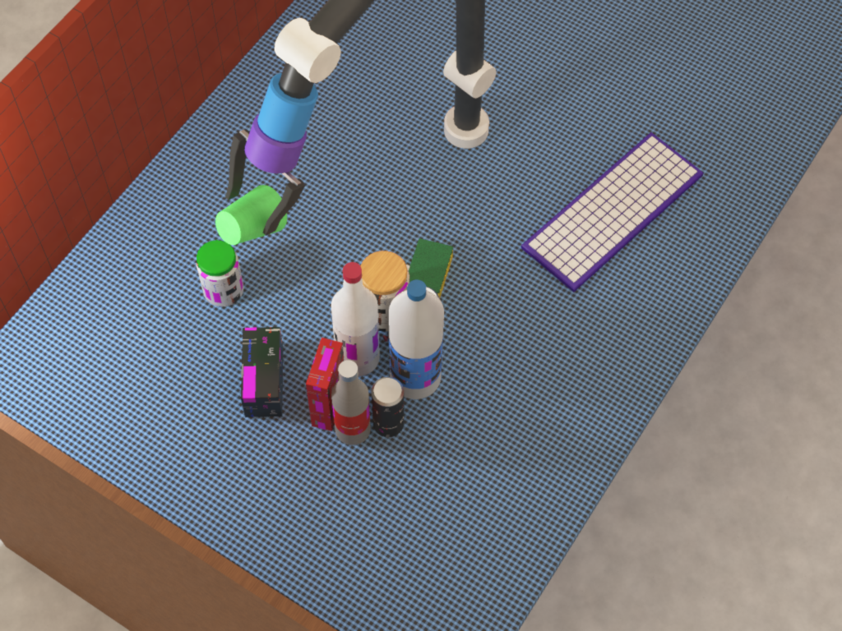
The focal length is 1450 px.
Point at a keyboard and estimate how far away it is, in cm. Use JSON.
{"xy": [612, 211], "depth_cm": 265.9}
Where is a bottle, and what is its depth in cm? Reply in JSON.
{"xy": [356, 320], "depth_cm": 234.4}
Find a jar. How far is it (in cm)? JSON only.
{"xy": [219, 273], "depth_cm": 247.4}
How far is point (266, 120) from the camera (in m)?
2.140
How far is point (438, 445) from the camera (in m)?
2.454
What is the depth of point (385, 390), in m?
2.354
